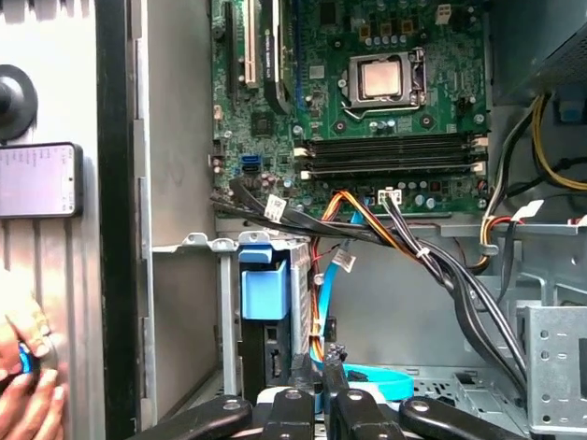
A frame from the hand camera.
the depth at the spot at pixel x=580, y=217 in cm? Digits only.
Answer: 30.4
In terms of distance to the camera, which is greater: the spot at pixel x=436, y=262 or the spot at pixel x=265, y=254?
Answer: spot at pixel x=436, y=262
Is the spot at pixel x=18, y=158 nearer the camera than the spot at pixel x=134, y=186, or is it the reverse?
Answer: spot at pixel x=134, y=186
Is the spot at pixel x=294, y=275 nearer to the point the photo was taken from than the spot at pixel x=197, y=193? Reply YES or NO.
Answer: YES
